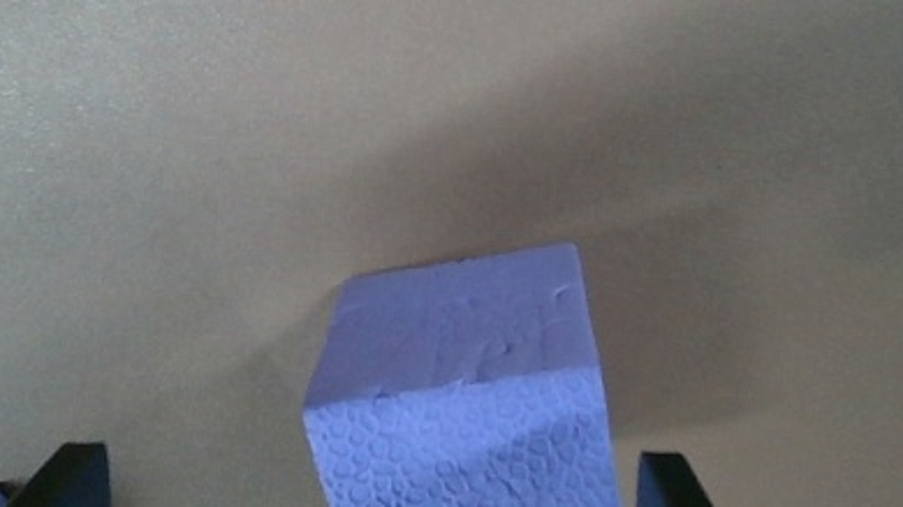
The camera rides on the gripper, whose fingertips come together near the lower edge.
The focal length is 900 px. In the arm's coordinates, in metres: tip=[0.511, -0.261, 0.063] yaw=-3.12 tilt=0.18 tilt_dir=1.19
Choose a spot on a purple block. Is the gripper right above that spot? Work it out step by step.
Purple block: at (471, 441)
Going straight down, the gripper lands at: (382, 461)
Gap right in the picture ≈ 0.017 m
Gap up in the picture ≈ 0.005 m
Picture right, in the arm's axes = (cos(yaw), sin(yaw)) = (cos(-3.12), sin(-3.12)) = (-1.000, -0.022)
Picture up, in the arm's axes = (-sin(yaw), cos(yaw)) = (0.022, -1.000)
Move = gap right · picture right + gap up · picture up = 0.017 · (-1.000, -0.022) + 0.005 · (0.022, -1.000) = (-0.017, -0.005) m
Target = tip + move = (0.511, -0.261) + (-0.017, -0.005) = (0.494, -0.266) m
Distance to move = √((-0.017)² + (-0.005)²) = 0.018 m
Lined up (within 0.02 m)? 0.018 < 0.02, so yes
